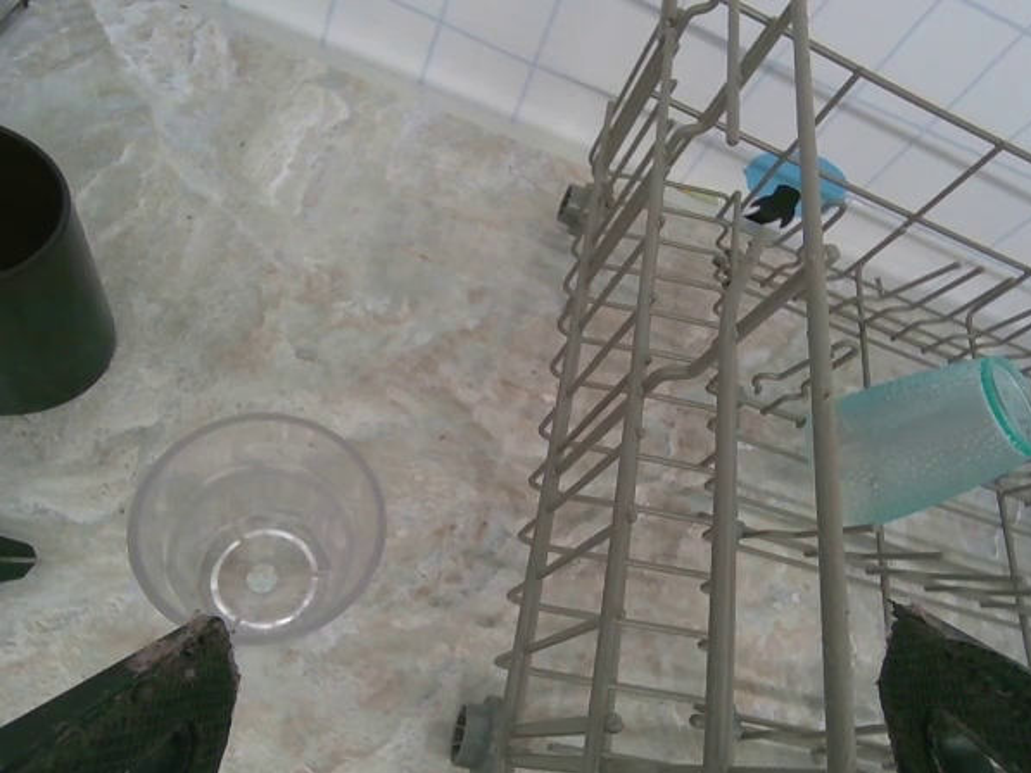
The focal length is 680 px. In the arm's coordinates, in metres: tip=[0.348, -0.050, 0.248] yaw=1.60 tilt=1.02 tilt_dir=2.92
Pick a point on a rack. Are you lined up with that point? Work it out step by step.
Rack: pixel (696, 570)
Where the gripper would land if lowered vertically: (352, 739)
Gap right in the picture ≈ 0.184 m
Gap up in the picture ≈ 0.092 m
Picture right, in the arm's axes = (cos(yaw), sin(yaw)) = (cos(1.60), sin(1.60)) = (-0.029, 1.000)
Picture up, in the arm's axes = (-sin(yaw), cos(yaw)) = (-1.000, -0.029)
Move = gap right * picture right + gap up * picture up = 0.184 * (-0.029, 1.000) + 0.092 * (-1.000, -0.029) = (-0.097, 0.181) m
New position = tip + move = (0.348, -0.050) + (-0.097, 0.181) = (0.251, 0.131) m
Distance to move = sqrt((-0.097)^2 + 0.181^2) = 0.205 m
Lined up (within 0.02 m)? 0.205 >= 0.02, so no
